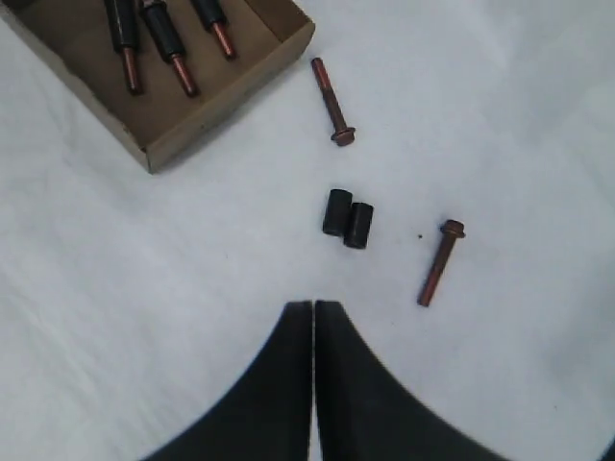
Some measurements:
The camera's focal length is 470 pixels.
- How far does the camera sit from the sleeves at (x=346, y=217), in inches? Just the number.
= 14
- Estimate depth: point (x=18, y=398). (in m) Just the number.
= 0.29
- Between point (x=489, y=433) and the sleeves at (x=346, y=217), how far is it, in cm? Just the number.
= 20
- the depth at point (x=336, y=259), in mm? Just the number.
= 359
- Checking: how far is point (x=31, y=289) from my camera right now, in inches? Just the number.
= 12
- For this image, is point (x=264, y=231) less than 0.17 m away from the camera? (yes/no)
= no
